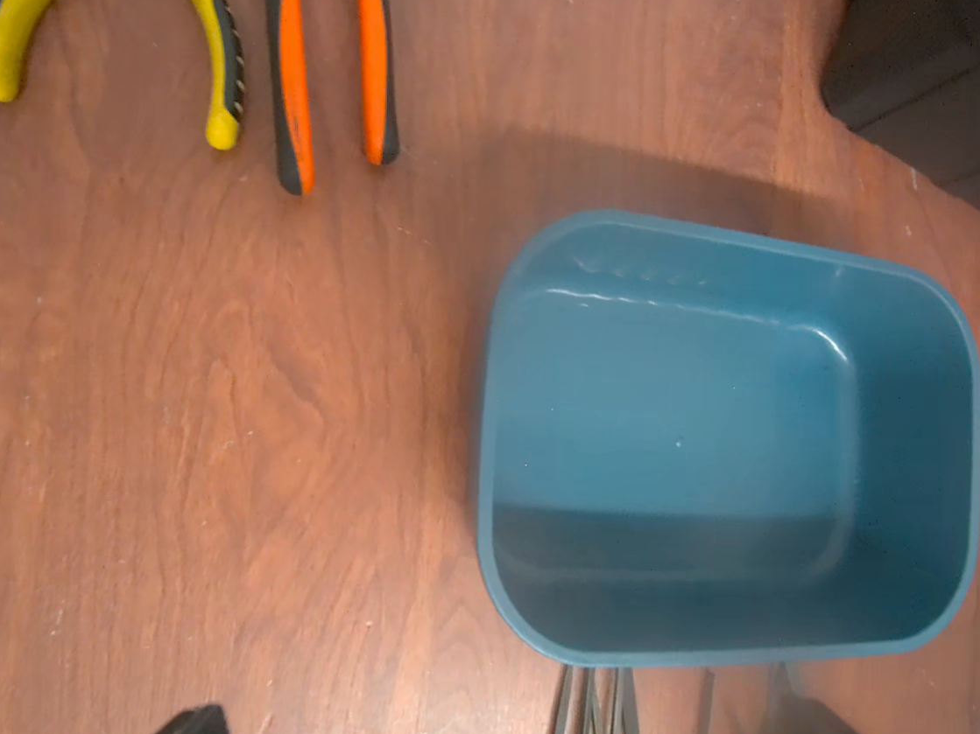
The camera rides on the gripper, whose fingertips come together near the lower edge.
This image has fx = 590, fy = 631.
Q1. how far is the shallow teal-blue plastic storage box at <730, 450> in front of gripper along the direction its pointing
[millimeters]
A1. ~206 millimeters

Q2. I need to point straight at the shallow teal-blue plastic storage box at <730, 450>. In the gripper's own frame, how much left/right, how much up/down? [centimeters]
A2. Right by 12.1 centimeters; down by 8.5 centimeters

